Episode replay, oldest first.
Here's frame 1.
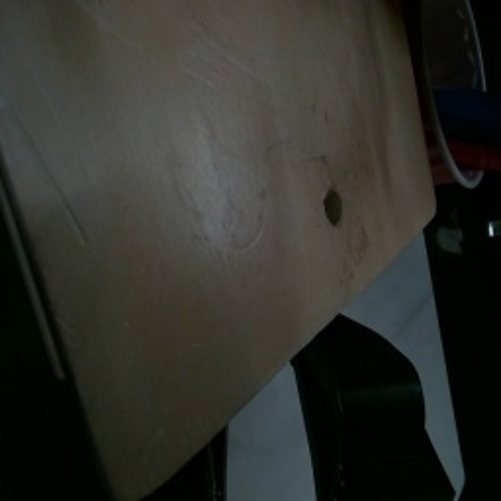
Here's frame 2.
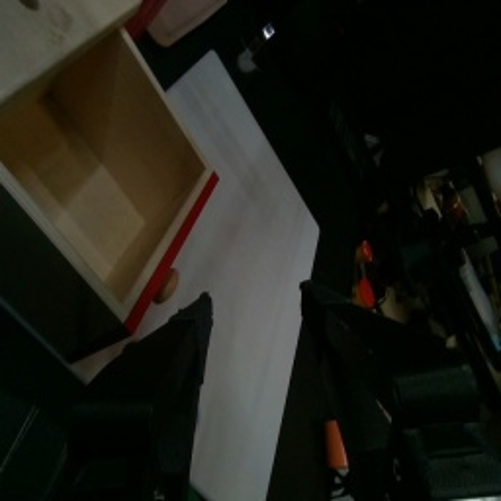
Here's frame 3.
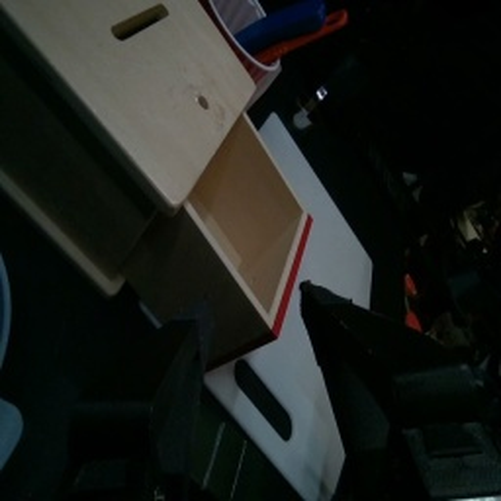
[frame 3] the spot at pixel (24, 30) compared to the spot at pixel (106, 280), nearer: the spot at pixel (24, 30)
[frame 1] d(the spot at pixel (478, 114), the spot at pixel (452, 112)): 0.013 m
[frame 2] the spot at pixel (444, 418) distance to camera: 0.071 m
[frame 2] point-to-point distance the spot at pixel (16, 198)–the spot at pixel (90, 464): 0.106 m
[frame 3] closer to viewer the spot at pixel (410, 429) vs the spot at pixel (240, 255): the spot at pixel (410, 429)
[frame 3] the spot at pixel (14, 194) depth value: 0.204 m
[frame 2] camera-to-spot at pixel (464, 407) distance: 0.071 m
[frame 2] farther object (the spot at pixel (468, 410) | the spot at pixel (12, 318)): the spot at pixel (12, 318)
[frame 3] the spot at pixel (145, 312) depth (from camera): 0.247 m
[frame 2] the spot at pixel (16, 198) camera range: 0.132 m
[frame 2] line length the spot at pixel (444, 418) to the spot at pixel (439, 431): 0.003 m
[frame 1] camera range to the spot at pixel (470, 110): 0.183 m
